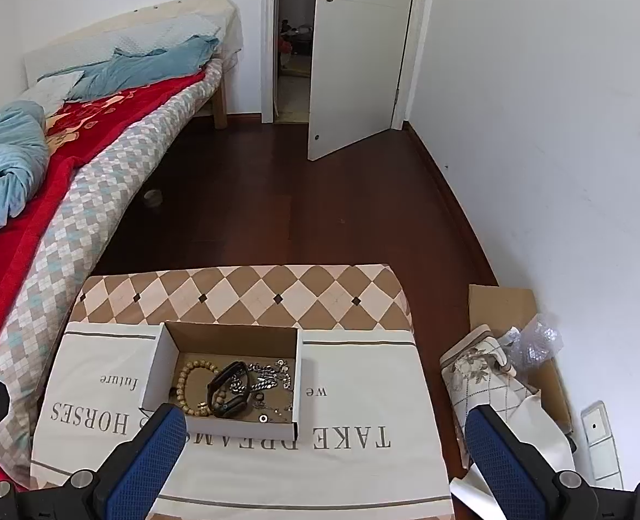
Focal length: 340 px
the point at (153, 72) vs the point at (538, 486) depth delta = 1.35 m.
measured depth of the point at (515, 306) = 0.81 m.
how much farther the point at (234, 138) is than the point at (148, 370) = 1.61 m.
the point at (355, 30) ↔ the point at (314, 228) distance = 1.06 m.
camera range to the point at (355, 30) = 1.40 m.
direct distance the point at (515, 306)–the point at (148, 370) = 0.88 m.
